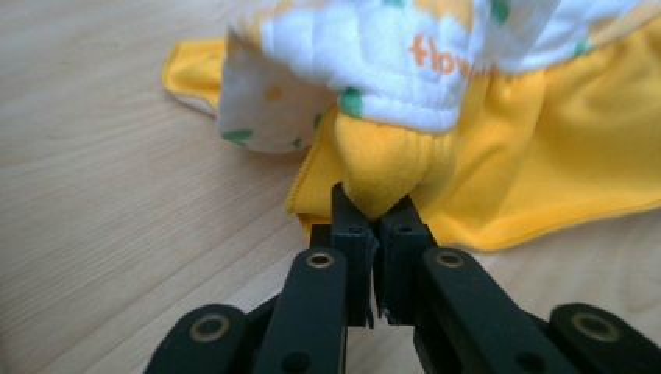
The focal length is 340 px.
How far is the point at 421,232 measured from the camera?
0.247 ft

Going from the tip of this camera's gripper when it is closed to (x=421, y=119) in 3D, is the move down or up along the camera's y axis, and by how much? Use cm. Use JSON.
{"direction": "up", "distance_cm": 2.4}

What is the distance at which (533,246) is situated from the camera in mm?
147

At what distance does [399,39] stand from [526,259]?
0.112 m

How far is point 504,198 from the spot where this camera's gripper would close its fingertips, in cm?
5.6

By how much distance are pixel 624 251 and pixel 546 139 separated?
6.3 centimetres

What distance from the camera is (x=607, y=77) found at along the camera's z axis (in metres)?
0.127

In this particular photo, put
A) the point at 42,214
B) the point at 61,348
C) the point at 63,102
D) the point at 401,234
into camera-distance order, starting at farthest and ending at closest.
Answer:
the point at 63,102 > the point at 42,214 > the point at 61,348 > the point at 401,234

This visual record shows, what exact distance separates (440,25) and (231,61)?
0.057 meters

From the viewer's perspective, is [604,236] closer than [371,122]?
No

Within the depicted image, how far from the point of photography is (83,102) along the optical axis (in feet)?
0.585

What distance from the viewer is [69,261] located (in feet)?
0.440

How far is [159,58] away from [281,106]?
0.388 feet

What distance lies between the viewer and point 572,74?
0.128m

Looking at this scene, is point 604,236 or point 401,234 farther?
point 604,236

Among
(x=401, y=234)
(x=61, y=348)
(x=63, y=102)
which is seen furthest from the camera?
(x=63, y=102)

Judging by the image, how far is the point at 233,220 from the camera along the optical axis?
0.147 meters

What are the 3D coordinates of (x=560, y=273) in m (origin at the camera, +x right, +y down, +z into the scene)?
(0.096, 0.036, 0.141)

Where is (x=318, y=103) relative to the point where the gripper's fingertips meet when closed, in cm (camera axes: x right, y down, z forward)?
(-1.4, -3.9, 1.3)

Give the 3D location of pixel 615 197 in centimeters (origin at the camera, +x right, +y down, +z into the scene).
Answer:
(11.6, 0.4, 13.7)

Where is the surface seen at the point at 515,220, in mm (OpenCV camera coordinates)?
(70, 13, 128)

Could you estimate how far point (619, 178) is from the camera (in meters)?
0.137

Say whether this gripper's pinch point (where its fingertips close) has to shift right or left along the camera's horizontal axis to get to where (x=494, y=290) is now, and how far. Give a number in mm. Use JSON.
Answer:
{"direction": "right", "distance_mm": 20}

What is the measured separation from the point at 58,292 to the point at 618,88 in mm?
225

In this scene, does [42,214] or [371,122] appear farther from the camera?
[42,214]

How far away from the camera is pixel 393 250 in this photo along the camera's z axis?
76 mm
